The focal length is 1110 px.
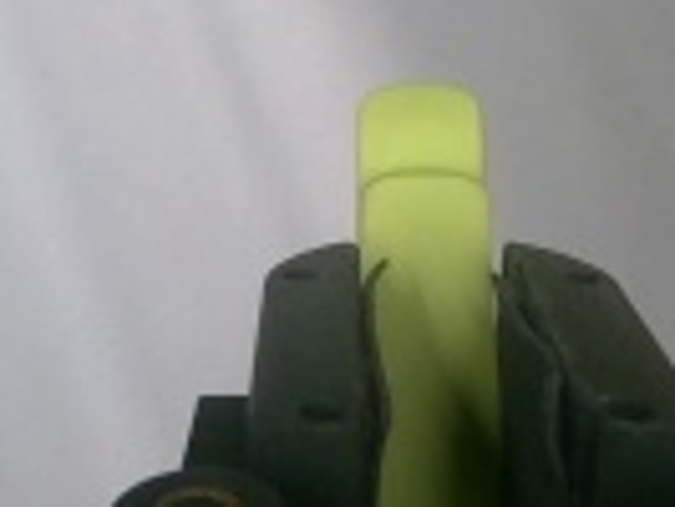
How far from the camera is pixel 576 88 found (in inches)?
12.26

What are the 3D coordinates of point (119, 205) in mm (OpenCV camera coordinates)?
(-62, -13, 315)

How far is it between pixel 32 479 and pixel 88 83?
11.3cm

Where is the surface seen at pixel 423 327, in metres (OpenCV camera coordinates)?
(0.008, 0.007, 0.108)

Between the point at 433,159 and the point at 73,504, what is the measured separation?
0.221 m

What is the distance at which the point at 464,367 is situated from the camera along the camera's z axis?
105 mm

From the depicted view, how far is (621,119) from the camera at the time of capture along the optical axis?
0.309m

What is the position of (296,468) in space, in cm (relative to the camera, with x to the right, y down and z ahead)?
(-0.3, 1.5, 7.6)

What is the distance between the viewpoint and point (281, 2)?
12.55 inches

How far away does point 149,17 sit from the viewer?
1.051 feet

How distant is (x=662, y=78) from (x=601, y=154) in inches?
1.08

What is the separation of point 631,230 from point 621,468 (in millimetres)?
240

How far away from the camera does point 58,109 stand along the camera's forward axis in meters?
0.319

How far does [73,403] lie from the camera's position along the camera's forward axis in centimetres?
30.9

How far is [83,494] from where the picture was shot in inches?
12.05

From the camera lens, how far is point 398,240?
0.370ft

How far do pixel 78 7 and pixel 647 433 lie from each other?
0.913ft
